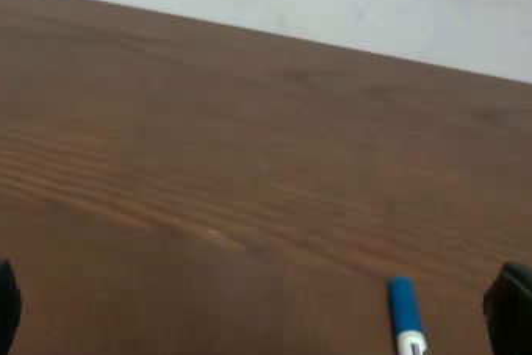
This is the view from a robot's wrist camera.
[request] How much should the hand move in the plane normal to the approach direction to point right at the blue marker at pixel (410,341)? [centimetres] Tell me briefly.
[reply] Move 8.5 cm to the right and 15.3 cm down.
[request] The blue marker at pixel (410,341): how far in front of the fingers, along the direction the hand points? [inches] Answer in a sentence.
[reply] Along the tool axis, the blue marker at pixel (410,341) sits beyond the tool tip by 4.5 in.
